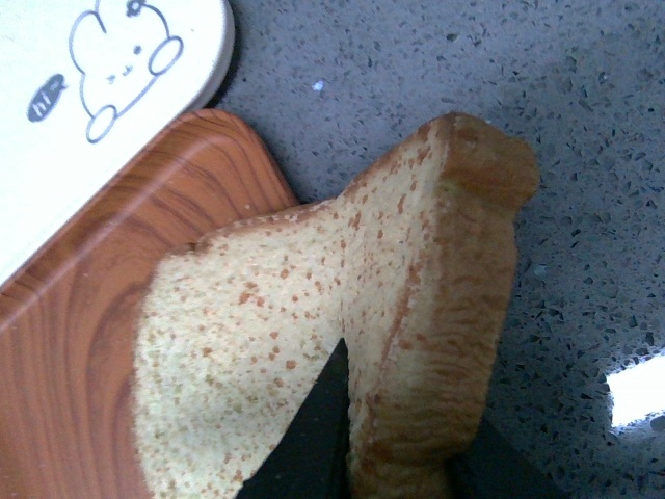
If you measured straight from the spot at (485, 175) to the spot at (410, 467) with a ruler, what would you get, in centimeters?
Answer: 4.6
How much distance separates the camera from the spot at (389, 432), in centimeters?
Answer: 6.2
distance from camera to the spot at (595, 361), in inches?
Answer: 4.3
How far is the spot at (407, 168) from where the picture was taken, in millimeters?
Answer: 74
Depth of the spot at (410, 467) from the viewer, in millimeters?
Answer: 64
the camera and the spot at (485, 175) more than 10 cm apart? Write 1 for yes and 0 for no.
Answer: 0
